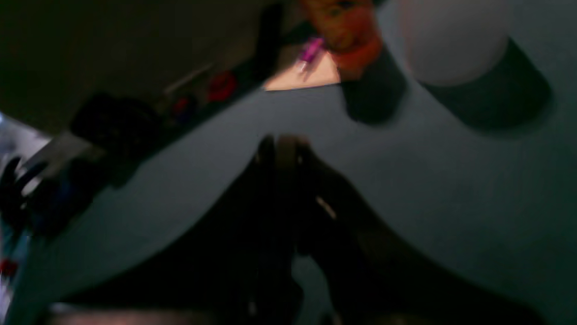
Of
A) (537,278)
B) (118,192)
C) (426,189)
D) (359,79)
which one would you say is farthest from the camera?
(118,192)

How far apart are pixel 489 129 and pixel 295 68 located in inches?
8.71

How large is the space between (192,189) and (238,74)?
17.7 centimetres

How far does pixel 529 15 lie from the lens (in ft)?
0.768

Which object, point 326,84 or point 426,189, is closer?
point 426,189

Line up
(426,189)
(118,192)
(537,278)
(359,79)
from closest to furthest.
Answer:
(537,278) < (426,189) < (359,79) < (118,192)

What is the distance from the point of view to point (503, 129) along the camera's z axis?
0.206m

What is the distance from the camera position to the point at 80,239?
0.431 meters

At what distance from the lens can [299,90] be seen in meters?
0.332

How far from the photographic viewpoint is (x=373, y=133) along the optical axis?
0.259 metres

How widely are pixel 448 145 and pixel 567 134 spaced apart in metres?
0.071

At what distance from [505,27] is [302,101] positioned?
0.192 m

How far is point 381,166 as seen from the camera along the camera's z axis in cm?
24.1

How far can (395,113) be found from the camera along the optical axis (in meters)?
0.257

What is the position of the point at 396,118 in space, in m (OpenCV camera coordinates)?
(0.098, -0.040, 0.253)

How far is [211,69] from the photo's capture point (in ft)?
1.491

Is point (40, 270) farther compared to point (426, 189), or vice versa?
point (40, 270)

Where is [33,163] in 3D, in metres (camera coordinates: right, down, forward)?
(-0.565, 0.001, 0.629)

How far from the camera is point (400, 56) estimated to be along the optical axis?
0.920 feet

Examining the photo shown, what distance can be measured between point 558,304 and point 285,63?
33.3 centimetres

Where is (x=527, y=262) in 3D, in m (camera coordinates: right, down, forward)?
(0.144, 0.060, 0.168)

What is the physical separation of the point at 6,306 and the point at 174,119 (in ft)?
1.337
